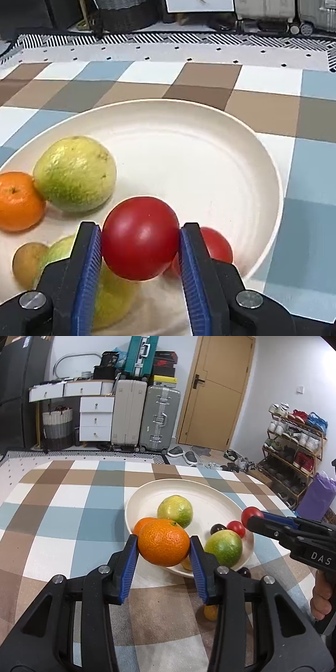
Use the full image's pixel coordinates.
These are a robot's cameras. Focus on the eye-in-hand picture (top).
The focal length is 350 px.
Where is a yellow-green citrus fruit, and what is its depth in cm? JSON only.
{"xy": [74, 173], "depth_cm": 20.2}
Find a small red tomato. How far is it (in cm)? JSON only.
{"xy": [141, 237], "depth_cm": 11.4}
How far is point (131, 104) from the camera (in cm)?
28.4
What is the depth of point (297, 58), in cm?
127.3
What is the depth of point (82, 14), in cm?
208.1
